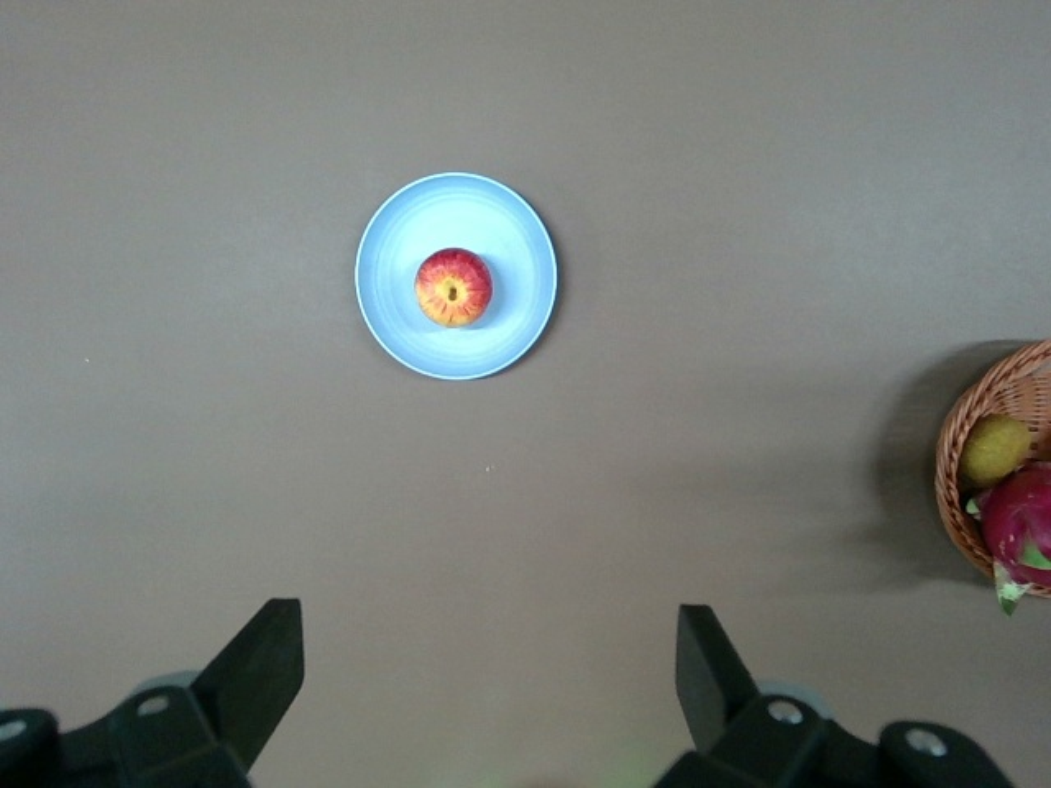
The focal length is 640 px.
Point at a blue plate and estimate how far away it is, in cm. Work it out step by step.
Location: (450, 209)
Endpoints: (455, 173), (455, 378)
Span in pixels = 378 - 173 = 205 px
Physical span ≈ 19.8 cm
Distance from the camera = focal length · physical span / span in pixels = 640 · 19.8 / 205 = 61.8 cm
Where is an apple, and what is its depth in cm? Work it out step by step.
Location: (454, 283)
Endpoints: (454, 248), (454, 325)
Span in pixels = 325 - 248 = 77 px
Physical span ≈ 7.0 cm
Distance from the camera = focal length · physical span / span in pixels = 640 · 7.0 / 77 = 58.2 cm
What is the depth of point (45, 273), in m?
0.675
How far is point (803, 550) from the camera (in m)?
0.650
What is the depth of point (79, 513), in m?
0.712
